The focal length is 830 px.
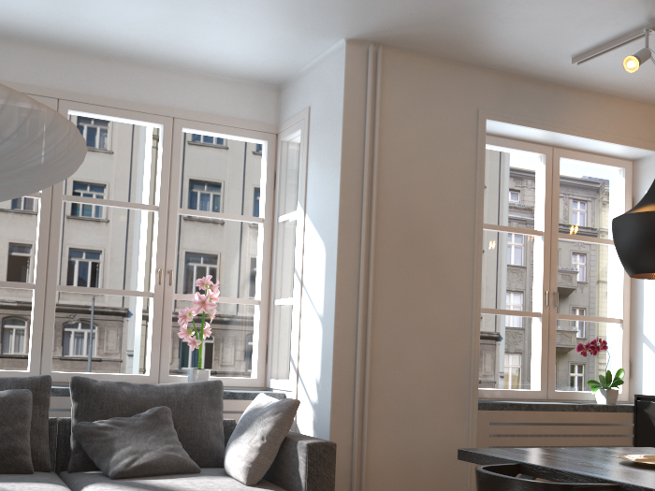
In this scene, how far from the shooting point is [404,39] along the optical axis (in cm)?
462

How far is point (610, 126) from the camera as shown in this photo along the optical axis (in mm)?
5437

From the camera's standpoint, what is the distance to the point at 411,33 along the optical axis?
453 cm

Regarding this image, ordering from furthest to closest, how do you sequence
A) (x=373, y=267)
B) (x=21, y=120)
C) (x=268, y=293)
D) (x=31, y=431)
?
(x=268, y=293), (x=373, y=267), (x=31, y=431), (x=21, y=120)

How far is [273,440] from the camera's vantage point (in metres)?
3.82

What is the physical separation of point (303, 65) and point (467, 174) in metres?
1.19

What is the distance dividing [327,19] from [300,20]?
144 mm

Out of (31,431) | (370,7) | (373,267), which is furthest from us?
(373,267)

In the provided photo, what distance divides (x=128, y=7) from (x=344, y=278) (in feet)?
5.91

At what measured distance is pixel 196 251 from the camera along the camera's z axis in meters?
55.0

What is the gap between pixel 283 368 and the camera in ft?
96.9

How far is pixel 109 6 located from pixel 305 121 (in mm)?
1314

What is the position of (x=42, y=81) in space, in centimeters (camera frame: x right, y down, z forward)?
(-166, -95, 484)

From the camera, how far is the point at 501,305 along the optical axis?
172ft

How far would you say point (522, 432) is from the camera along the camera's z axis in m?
4.89

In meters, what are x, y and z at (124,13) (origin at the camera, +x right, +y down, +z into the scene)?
(-1.06, -1.21, 4.40)

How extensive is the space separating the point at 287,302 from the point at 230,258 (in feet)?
165

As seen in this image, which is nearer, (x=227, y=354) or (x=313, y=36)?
(x=313, y=36)

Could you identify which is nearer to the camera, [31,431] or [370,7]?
[31,431]

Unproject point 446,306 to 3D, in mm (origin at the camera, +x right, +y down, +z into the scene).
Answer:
(685, 351, 4758)

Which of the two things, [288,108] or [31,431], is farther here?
[288,108]

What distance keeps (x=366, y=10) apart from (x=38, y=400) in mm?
2555

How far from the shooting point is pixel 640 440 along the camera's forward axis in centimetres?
519
